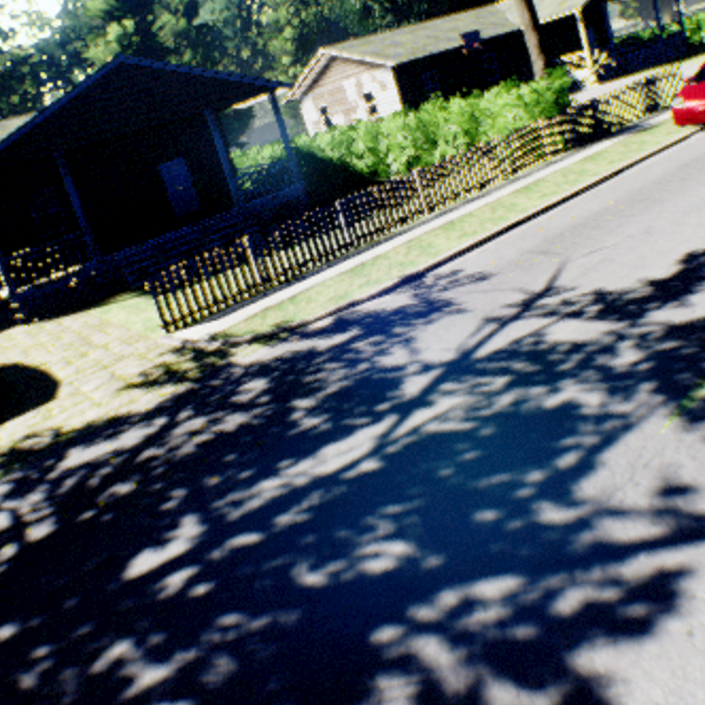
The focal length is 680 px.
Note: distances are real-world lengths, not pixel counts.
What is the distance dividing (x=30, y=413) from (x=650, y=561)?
399 inches

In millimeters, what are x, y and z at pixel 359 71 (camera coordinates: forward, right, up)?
(37114, 437, 16361)

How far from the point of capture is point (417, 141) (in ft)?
79.0

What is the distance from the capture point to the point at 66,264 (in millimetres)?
22316

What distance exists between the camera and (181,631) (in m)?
5.74

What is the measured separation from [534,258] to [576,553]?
7.31 meters

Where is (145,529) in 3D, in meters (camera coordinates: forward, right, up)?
(7.26, -2.10, -1.71)

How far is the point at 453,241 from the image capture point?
13.9 metres

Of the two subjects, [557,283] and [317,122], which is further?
[317,122]

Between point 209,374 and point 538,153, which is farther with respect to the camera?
point 538,153

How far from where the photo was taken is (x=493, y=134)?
21.3 m

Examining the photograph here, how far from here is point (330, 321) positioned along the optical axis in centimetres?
1167

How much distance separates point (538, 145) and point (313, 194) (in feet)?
39.3

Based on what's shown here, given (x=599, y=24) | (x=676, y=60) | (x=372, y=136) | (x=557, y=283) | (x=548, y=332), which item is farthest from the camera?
(x=599, y=24)

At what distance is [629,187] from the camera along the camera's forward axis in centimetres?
1419

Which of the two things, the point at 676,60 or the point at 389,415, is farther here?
the point at 676,60

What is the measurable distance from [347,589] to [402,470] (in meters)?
1.51

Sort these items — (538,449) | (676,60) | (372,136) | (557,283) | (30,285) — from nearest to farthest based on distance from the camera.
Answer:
1. (538,449)
2. (557,283)
3. (30,285)
4. (372,136)
5. (676,60)

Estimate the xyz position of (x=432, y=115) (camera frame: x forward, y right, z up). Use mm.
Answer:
(23011, 2823, 8432)

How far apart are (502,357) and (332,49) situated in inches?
1351

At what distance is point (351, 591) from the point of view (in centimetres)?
558

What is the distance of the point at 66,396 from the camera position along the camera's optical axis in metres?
12.1

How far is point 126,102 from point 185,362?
11.8 metres
